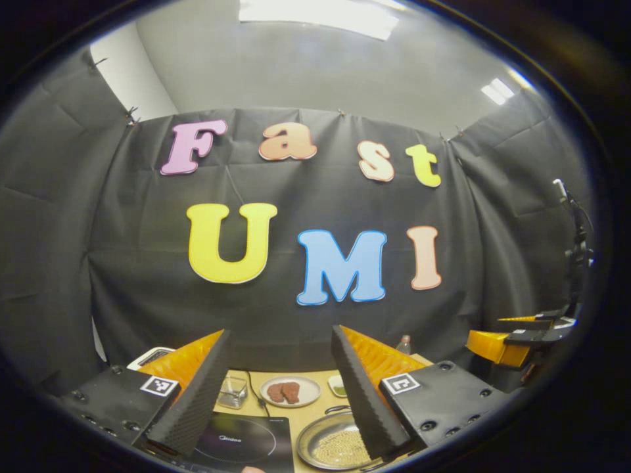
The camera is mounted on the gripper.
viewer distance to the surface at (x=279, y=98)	215 centimetres.
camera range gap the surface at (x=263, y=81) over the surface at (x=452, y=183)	77 centimetres.
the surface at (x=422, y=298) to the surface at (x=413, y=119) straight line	278 centimetres.
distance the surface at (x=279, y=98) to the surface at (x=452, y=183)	235 centimetres.
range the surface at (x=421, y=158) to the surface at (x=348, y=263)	87 centimetres.
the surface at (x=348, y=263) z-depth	86 centimetres.
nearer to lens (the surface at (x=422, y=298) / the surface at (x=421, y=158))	The surface at (x=422, y=298).
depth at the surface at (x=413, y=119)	233 centimetres.
